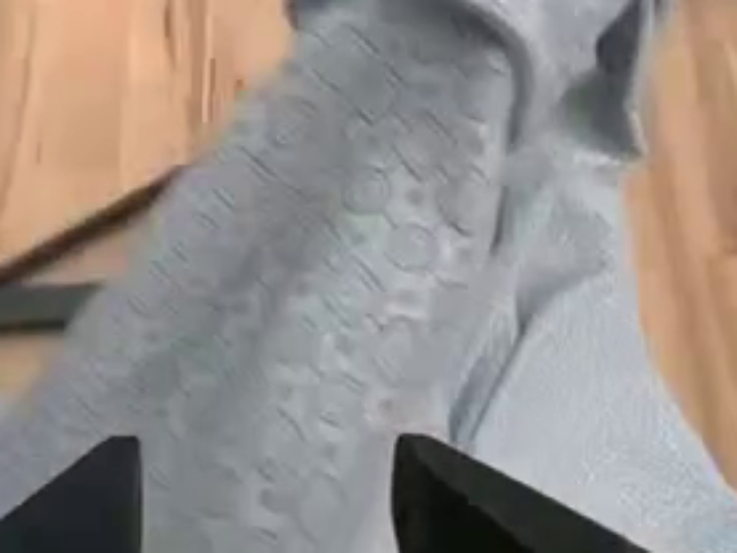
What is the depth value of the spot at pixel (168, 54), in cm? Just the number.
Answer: 49.6
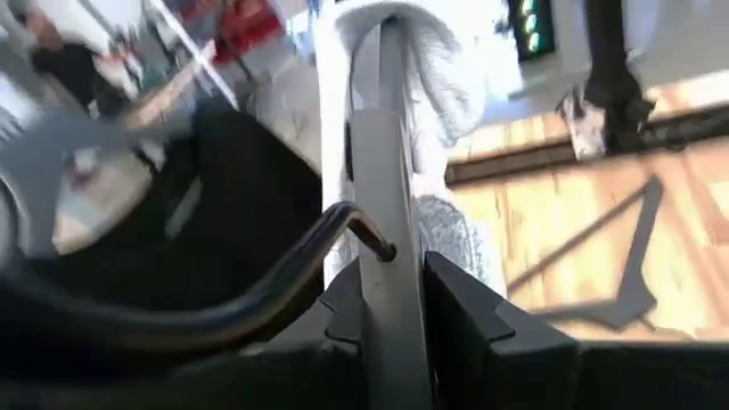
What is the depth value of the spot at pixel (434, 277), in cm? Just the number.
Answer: 8.8
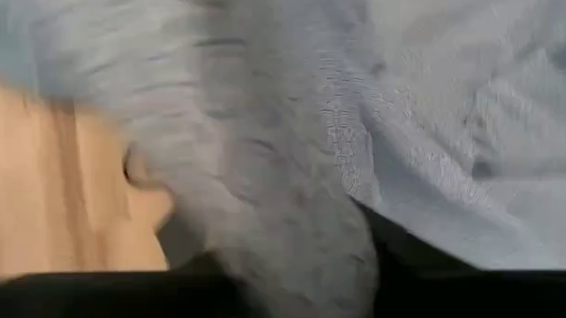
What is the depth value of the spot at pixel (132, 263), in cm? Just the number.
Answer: 27.6
